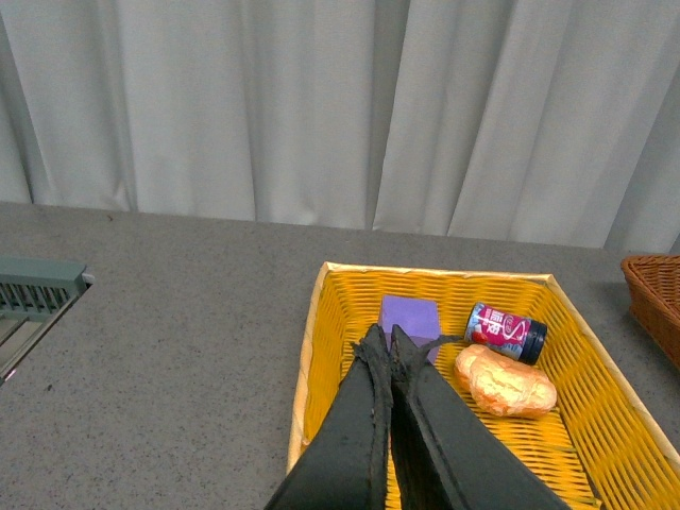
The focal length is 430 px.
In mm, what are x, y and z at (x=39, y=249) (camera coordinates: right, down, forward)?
(-446, -18, 624)

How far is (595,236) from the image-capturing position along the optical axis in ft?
2.339

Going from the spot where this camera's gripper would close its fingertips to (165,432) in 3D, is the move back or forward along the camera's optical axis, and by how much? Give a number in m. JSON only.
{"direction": "forward", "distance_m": 0.286}

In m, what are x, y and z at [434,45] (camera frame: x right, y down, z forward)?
(0.123, -0.281, 0.548)

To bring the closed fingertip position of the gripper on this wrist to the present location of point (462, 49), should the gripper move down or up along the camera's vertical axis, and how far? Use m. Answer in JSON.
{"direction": "up", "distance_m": 0.302}

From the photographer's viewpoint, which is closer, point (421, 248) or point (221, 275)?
point (221, 275)

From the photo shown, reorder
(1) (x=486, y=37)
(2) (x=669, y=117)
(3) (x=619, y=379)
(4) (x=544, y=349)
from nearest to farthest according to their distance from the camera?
(3) (x=619, y=379)
(4) (x=544, y=349)
(1) (x=486, y=37)
(2) (x=669, y=117)

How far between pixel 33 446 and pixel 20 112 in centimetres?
53.8

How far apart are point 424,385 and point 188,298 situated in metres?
0.518

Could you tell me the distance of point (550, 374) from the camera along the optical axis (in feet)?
1.476

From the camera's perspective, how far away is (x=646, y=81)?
568 mm

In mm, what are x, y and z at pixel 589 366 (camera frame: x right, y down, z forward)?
(246, 103, 413)

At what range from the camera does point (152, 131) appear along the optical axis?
651 millimetres

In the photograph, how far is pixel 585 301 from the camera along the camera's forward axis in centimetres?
59.0

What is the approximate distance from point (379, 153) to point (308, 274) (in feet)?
0.714

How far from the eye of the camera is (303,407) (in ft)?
1.104

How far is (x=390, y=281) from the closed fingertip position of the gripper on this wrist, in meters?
0.421

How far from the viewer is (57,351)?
463 millimetres

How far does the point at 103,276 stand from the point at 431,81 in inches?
20.56

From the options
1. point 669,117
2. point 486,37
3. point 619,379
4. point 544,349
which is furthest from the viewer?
point 669,117

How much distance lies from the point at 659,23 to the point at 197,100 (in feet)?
2.046

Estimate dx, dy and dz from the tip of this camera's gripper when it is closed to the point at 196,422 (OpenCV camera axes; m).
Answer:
(-0.146, 0.134, 0.297)

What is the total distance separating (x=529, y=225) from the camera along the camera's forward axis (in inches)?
27.99

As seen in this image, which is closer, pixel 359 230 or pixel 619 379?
pixel 619 379

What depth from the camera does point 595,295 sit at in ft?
1.981

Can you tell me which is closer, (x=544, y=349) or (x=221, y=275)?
(x=544, y=349)

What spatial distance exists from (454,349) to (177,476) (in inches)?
12.25
